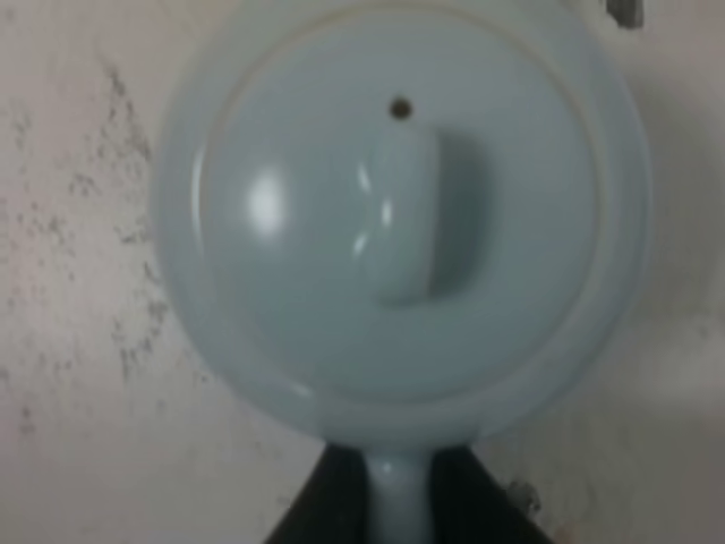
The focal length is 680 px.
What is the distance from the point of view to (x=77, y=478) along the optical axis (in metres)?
0.170

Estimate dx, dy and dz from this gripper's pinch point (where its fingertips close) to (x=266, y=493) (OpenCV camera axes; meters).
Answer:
(-0.027, 0.021, 0.045)

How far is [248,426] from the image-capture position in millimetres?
165

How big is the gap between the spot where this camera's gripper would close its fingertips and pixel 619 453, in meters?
0.064

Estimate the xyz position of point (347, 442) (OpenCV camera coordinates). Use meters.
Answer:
(-0.002, 0.025, 0.102)

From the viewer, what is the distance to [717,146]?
15.1cm

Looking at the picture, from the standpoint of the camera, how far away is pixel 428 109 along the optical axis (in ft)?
0.314

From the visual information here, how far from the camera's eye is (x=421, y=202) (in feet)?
0.300

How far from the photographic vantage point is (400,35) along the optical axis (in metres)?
0.099

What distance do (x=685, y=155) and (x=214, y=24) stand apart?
0.369ft

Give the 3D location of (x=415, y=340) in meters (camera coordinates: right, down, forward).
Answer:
(0.008, 0.009, 0.096)

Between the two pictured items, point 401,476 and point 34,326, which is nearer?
point 401,476

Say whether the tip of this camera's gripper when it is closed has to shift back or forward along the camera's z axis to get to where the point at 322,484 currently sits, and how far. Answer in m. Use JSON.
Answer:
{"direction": "back", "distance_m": 0.021}

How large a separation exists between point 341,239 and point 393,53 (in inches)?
1.09

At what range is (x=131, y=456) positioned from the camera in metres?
0.168

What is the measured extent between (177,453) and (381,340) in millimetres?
92

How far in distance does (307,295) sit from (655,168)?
95mm

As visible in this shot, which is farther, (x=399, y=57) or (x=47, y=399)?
(x=47, y=399)

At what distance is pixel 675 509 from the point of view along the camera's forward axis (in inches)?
6.01

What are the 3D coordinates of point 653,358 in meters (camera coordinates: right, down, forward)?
(0.065, 0.018, 0.153)

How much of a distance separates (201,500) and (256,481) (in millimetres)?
15

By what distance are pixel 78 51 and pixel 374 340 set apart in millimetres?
121

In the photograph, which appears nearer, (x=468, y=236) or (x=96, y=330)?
(x=468, y=236)

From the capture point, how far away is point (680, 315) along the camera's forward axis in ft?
0.499

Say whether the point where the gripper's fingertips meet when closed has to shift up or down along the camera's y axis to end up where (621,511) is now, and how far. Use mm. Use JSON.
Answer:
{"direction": "down", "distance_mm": 22}
